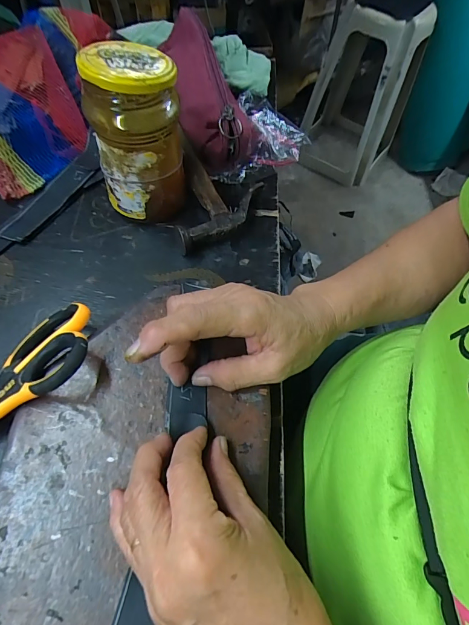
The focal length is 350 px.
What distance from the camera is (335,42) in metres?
1.133

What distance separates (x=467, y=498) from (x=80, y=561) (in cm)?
21.1

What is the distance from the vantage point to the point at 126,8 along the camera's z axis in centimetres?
210.7

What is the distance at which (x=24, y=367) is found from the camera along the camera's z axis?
0.831 feet

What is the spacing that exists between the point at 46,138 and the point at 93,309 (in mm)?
215

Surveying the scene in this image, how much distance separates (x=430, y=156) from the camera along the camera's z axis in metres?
1.450

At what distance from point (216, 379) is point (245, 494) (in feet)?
0.245

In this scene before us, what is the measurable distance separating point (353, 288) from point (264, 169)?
0.189 meters

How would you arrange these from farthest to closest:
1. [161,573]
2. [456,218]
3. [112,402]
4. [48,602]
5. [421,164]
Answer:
[421,164] > [456,218] > [112,402] > [48,602] > [161,573]

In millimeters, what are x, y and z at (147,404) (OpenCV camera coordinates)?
(-63, 67, 256)

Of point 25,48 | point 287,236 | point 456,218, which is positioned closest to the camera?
point 456,218

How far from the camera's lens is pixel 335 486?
0.255 metres

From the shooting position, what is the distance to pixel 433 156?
1447 millimetres

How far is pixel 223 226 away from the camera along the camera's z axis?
0.342m

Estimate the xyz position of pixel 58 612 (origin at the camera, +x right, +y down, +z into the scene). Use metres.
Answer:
(-0.097, 0.166, 0.196)

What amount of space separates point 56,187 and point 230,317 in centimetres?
27.4

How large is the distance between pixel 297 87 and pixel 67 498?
6.503ft

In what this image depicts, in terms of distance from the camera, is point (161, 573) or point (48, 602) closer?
point (161, 573)

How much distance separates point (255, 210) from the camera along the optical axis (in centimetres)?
38.1

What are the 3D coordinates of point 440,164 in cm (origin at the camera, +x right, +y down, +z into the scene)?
(84.5, -60.7, 145.1)

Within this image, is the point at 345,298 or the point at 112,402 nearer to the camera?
the point at 112,402

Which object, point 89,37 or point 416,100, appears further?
point 416,100

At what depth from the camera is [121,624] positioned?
0.641 feet
